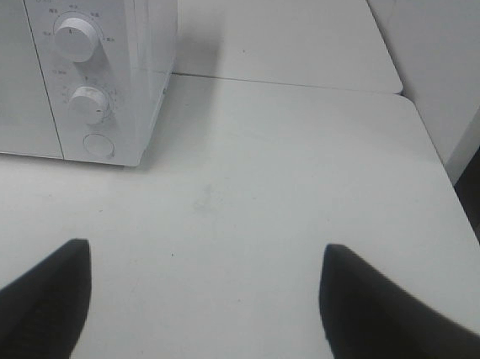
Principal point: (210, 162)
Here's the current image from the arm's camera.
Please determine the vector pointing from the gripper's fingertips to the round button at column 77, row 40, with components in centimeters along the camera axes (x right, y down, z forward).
(-12.2, -14.3, 26.7)
